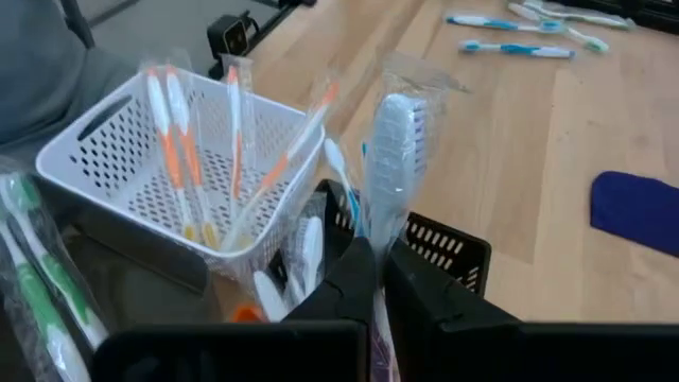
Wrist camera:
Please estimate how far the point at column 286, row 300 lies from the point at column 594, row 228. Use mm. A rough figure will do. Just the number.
332
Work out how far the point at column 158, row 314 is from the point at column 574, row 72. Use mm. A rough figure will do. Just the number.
621
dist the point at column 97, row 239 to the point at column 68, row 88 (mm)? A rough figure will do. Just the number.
576
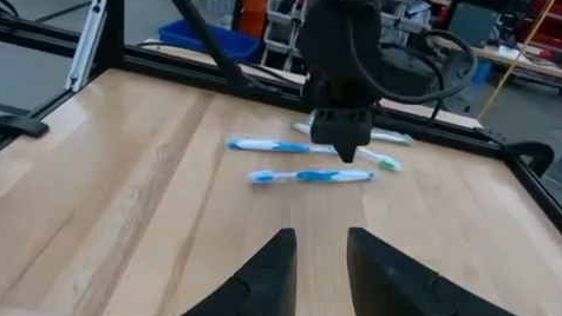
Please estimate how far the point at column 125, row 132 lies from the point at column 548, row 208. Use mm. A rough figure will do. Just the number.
622
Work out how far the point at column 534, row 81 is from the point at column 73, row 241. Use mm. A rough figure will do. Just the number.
5530
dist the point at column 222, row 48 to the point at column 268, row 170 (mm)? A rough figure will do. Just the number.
248
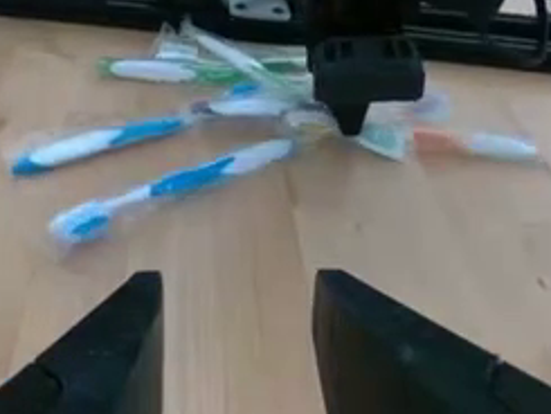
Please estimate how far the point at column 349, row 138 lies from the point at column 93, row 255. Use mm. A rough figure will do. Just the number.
207
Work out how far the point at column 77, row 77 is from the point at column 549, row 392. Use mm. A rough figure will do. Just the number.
468
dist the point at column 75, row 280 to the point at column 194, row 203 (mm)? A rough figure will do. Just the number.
92
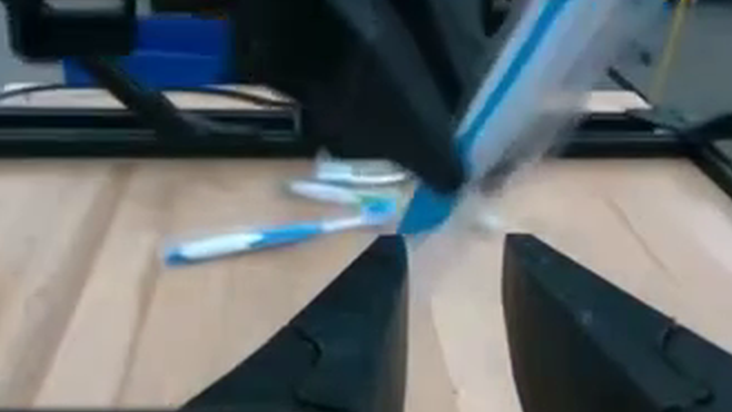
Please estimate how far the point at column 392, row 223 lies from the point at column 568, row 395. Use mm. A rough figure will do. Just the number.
503
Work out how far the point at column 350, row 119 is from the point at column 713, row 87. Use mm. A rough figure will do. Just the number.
3555
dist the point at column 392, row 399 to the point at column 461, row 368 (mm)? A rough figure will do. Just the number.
376
